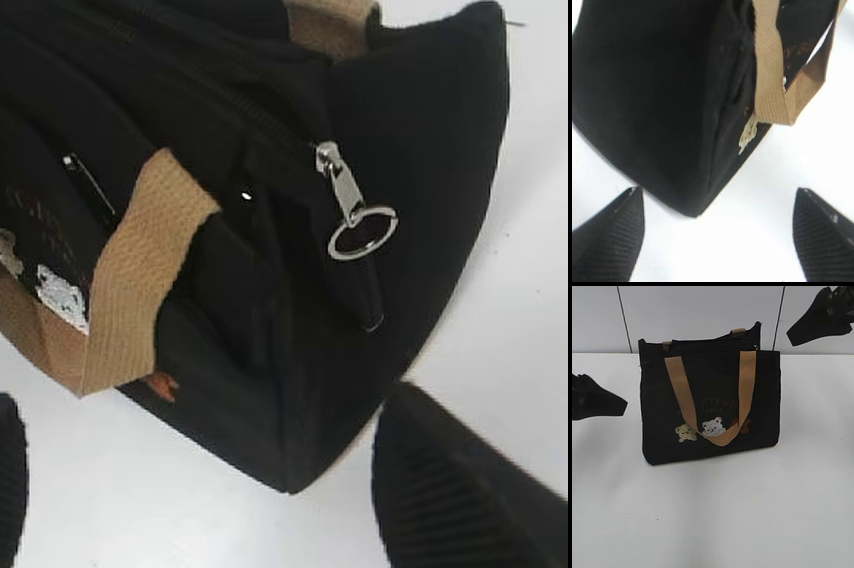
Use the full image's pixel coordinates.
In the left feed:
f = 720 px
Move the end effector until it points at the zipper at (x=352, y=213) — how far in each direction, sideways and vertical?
right: 50 mm, up: 3 mm
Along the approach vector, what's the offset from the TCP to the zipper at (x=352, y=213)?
119 mm
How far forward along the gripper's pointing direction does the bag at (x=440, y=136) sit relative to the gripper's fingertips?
121 mm
